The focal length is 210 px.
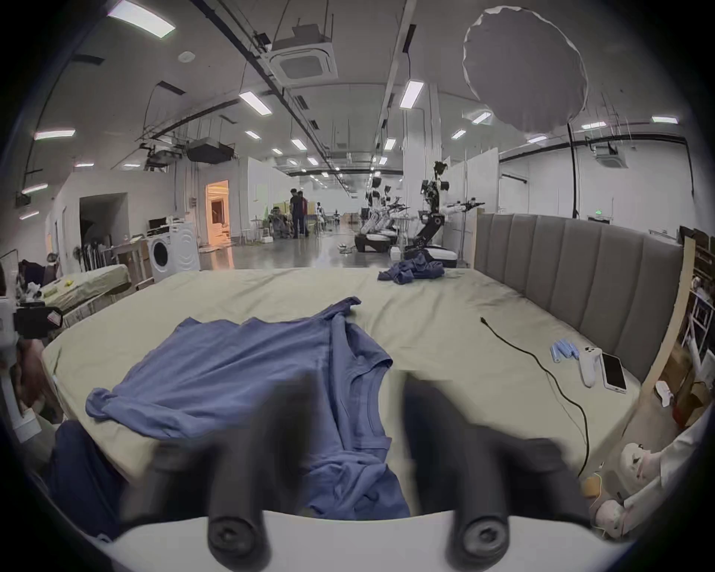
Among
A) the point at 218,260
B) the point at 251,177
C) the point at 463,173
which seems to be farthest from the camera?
the point at 251,177

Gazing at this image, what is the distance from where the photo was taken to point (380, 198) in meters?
4.28

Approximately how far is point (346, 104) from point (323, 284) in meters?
8.04

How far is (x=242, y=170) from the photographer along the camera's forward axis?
6150mm

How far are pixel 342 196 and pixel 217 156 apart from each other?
495.5cm

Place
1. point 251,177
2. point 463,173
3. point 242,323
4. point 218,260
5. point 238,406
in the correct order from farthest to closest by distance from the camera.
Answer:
point 251,177 > point 218,260 > point 463,173 > point 242,323 > point 238,406

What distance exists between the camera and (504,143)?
6.43 m

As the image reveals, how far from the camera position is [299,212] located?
274.96 inches

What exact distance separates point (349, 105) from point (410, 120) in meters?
2.38

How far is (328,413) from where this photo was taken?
275 millimetres

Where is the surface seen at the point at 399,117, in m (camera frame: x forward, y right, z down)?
(5.735, 1.468, -5.827)

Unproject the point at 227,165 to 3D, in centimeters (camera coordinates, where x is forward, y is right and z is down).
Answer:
(606.9, -481.9, -447.9)

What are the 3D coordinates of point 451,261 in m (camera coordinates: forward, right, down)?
(2.625, 1.255, -0.328)

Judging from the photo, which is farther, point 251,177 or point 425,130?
point 251,177

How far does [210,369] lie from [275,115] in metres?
8.44

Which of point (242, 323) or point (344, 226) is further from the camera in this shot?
point (344, 226)

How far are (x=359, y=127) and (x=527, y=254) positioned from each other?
29.370 ft

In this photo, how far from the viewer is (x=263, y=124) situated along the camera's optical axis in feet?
19.41

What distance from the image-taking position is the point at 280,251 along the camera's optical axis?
482.2 cm

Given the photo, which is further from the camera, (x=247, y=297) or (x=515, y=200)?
(x=515, y=200)

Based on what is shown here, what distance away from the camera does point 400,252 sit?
12.324 feet

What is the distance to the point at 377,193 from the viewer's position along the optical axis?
4070 millimetres

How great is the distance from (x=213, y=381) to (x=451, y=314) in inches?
25.02
